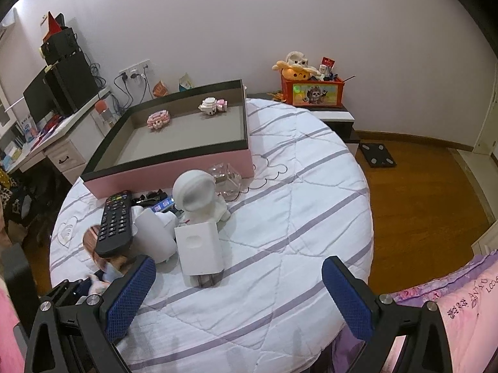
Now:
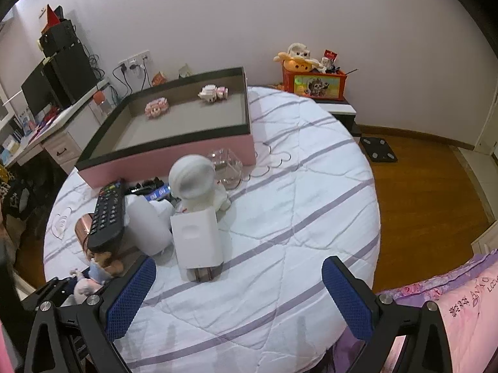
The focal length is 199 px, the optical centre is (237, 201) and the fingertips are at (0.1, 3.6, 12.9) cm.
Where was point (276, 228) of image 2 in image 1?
[273, 237]
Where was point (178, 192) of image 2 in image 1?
[181, 205]
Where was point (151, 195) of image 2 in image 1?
[156, 206]
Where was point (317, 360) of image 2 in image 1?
[313, 360]
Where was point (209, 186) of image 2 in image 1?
[210, 199]
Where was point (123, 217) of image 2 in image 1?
[131, 227]
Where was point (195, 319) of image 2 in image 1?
[198, 321]
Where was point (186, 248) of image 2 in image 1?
[190, 257]
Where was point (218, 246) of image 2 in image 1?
[219, 254]
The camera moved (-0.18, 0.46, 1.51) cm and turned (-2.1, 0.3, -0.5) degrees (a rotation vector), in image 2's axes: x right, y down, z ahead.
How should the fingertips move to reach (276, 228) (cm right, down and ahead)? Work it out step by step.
Same point in image 1: (273, 237)
Lens distortion: small
Corrected for the turn = (273, 237) rotated by (2.1, -0.3, 0.5) degrees = (271, 230)
Shift in x = 271 − 276 = -5 px, too small to triangulate
Estimated depth ≈ 19.1 cm
Right of the camera = (x − centre x) × depth / focal length = (276 − 237) × 19.1 / 199 = 3.7 cm
Down from the camera = (y − centre y) × depth / focal length = (228 − 201) × 19.1 / 199 = 2.6 cm
Offset = (right, down, depth) − fingertips = (3.7, 2.6, 19.1) − (0.1, 3.6, 12.9) = (3.6, -1.0, 6.2) cm
Between the fingers? no
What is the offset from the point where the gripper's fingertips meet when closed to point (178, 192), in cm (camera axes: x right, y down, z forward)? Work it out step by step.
Same point in image 1: (181, 205)
Lens distortion: small
Corrected for the turn = (181, 205) rotated by (2.1, -0.3, 0.5) degrees = (180, 197)
Shift in y = 197 − 192 = 5 px, too small to triangulate
Estimated depth ≈ 17.7 cm
Right of the camera ≈ -5.4 cm
Down from the camera ≈ -0.8 cm
Offset = (right, down, depth) − fingertips = (-5.4, -0.8, 17.7) − (0.1, 3.6, 12.9) = (-5.5, -4.4, 4.8) cm
Between the fingers? no
